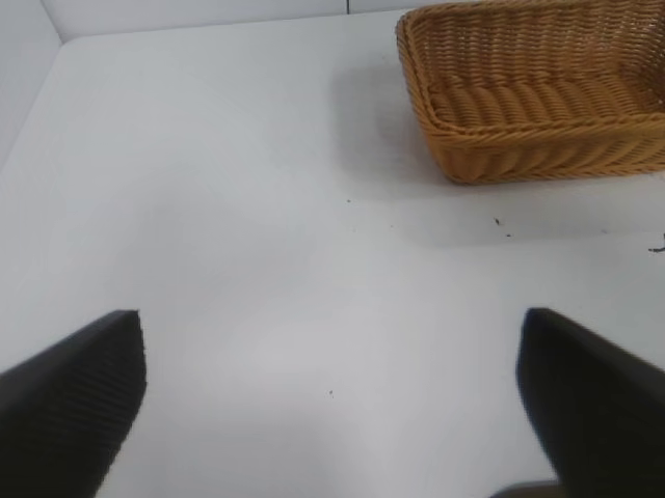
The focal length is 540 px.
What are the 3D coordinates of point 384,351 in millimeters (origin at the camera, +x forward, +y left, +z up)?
(356, -30, -77)

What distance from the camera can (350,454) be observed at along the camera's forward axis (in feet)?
1.04

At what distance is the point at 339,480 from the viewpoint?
0.31 meters

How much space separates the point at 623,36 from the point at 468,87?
0.483ft

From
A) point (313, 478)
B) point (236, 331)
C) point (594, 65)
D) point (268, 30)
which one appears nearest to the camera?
point (313, 478)

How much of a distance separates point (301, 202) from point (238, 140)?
99 mm

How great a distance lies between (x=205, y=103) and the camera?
1.717 feet

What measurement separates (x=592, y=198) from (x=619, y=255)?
2.19 inches

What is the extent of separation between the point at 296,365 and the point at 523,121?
29.1 centimetres

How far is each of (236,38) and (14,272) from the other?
0.33m

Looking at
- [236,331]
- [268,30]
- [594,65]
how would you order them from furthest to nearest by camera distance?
[268,30] > [594,65] > [236,331]

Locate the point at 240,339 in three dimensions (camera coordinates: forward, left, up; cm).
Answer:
(36.3, 6.6, -7.1)

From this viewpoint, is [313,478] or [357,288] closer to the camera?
[313,478]

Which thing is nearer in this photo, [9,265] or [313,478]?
[313,478]

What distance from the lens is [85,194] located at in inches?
17.69

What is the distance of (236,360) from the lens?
0.35m

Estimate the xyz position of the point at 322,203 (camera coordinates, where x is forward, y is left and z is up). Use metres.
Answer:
(0.437, 0.013, 0.026)

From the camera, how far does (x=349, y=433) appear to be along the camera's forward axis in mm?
325

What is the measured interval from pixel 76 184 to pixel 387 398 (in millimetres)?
316

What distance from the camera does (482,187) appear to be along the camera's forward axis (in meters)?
0.44

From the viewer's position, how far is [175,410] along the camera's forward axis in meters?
0.34

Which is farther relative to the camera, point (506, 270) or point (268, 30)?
point (268, 30)

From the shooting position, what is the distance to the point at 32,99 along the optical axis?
0.53 metres
